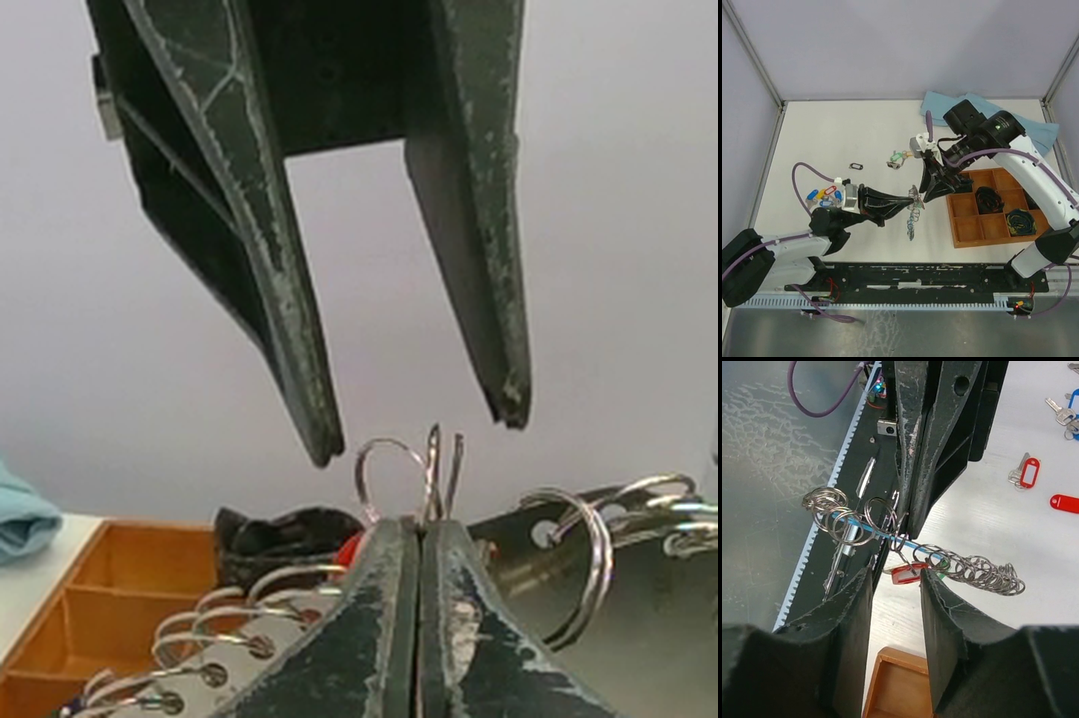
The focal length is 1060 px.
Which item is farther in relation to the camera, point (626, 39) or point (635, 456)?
point (635, 456)

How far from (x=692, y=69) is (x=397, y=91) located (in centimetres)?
54.6

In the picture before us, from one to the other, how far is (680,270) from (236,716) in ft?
2.298

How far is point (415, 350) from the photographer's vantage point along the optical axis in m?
0.783

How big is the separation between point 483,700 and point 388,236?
0.687m

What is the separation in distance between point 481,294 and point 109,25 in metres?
0.080

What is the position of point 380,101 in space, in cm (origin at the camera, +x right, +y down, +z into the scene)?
(0.5, -5.2, 21.7)

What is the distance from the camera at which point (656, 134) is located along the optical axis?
0.714m

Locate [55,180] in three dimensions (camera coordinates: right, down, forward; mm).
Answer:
(-221, -130, 797)

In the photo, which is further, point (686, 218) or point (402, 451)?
point (402, 451)

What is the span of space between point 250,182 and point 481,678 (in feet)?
0.312

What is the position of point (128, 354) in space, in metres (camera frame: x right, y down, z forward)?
(-0.176, -0.004, 0.828)

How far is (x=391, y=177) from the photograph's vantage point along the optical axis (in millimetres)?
748

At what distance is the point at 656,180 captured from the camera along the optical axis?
72.2 centimetres

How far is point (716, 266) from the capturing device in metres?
0.732

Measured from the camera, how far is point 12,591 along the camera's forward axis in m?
0.695

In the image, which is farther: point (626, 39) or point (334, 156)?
point (334, 156)

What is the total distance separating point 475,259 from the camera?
17.0 cm

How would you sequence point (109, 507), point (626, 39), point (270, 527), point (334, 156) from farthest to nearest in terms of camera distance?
point (109, 507) > point (334, 156) > point (626, 39) > point (270, 527)

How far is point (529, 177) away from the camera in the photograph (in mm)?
736

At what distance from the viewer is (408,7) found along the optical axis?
19.4 centimetres

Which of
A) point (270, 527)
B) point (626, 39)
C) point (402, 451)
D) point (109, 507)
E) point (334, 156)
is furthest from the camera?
point (109, 507)
